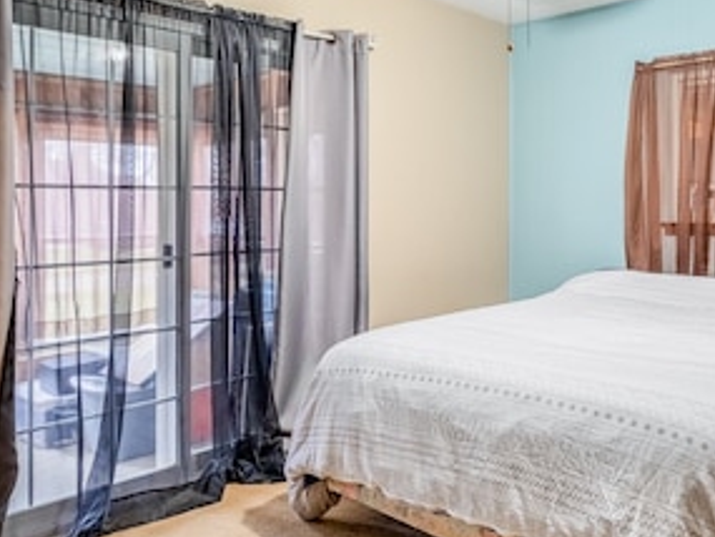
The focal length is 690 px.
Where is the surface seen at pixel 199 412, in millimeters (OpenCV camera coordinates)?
(-645, 608, 3204)

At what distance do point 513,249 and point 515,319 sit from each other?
5.79ft

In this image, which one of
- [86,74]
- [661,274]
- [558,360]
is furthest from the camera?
[661,274]

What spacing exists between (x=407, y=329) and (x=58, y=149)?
1436 mm

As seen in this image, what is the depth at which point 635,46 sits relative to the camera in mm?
3765

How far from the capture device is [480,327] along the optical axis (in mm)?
2716

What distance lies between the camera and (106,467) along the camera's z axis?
285 centimetres

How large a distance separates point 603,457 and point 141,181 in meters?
2.06

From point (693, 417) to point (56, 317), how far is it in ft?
7.24

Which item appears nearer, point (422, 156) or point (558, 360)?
point (558, 360)

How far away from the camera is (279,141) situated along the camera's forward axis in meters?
3.33

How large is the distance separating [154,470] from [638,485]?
2.12 metres

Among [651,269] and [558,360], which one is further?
[651,269]

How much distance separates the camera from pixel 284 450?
10.9ft

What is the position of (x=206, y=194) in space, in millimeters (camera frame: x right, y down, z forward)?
(-620, -330, 3124)

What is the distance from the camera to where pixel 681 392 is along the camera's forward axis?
181cm

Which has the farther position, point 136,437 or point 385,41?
point 385,41

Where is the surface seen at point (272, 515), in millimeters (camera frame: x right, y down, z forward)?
(-302, 953, 2887)

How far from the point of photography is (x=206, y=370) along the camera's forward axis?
3190 millimetres

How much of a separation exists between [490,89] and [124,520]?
10.1 feet

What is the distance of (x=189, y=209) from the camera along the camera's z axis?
3054 millimetres

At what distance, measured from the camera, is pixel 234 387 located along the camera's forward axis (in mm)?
3237

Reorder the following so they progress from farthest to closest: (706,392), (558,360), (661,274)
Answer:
(661,274)
(558,360)
(706,392)
